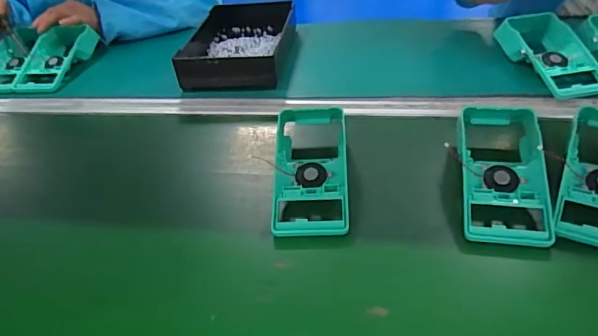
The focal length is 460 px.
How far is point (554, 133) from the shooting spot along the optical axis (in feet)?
1.90

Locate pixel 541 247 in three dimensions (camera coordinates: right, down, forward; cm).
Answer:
(22.6, 7.4, 42.9)

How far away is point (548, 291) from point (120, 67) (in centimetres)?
79.0

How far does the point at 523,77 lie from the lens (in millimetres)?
722

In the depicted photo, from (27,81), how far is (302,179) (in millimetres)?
557

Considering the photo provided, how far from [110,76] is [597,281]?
808 mm

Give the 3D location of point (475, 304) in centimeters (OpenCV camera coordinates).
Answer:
(17.6, 13.6, 46.0)

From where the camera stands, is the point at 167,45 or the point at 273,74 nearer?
the point at 273,74

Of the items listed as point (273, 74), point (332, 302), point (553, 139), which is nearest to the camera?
point (332, 302)

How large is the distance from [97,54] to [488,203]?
757 millimetres

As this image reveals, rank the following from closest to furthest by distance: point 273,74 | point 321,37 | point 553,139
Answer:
point 553,139 < point 273,74 < point 321,37

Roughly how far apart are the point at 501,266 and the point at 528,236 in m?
0.04

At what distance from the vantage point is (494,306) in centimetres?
45.9

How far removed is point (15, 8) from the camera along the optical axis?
3.081 ft

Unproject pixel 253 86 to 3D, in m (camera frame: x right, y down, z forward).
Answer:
(-0.071, -0.127, 0.709)

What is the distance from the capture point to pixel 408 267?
464 mm

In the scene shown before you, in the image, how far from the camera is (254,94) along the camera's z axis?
714 millimetres

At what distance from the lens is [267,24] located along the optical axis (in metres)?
0.89

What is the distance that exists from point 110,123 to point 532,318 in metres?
1.39

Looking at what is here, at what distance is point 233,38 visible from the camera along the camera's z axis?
0.87 m

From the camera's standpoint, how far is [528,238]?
1.421ft

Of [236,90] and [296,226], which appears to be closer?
[296,226]

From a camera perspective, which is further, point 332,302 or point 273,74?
point 273,74
